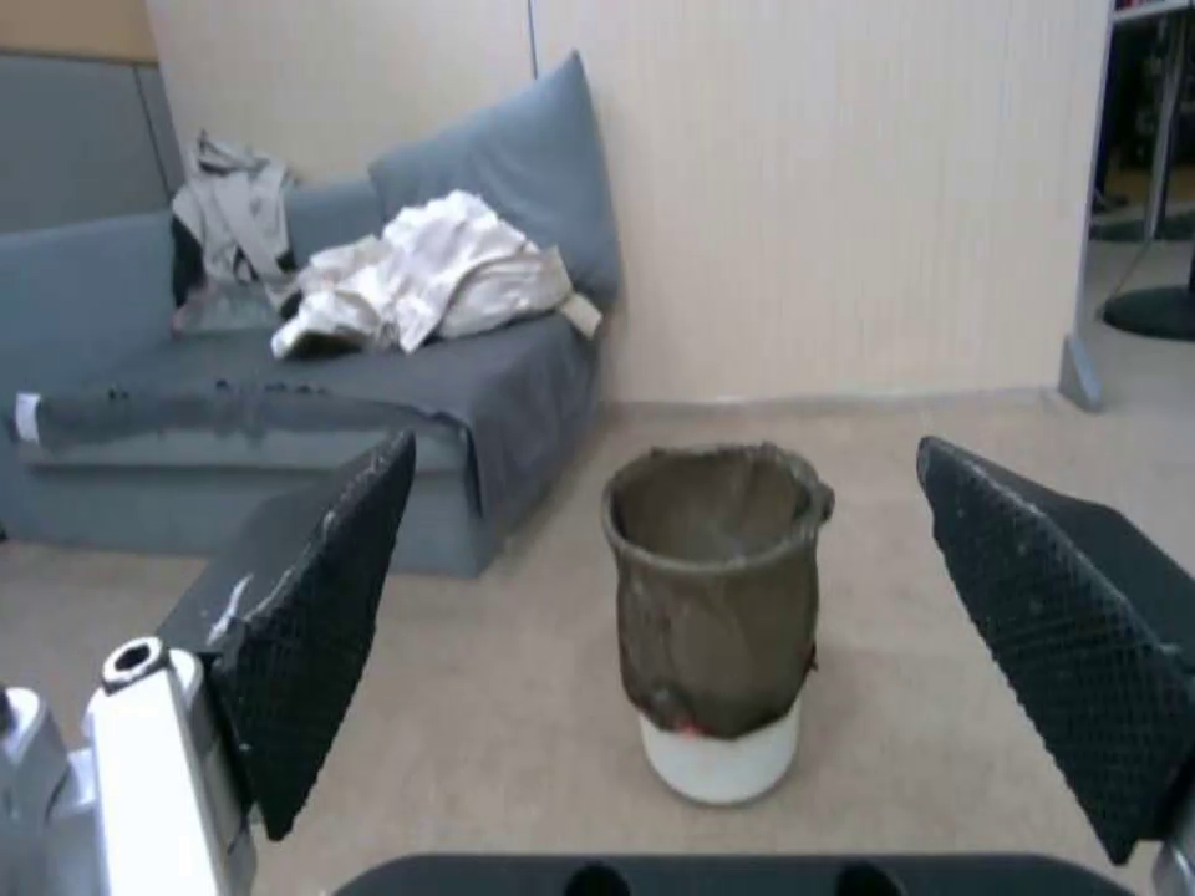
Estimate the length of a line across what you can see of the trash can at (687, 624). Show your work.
True span: about 20.9 cm
Edges: (618, 624), (815, 624)
Span in the image = 815 - 618 = 197 px
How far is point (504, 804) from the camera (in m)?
0.72
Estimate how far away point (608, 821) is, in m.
0.68
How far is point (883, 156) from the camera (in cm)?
143.2
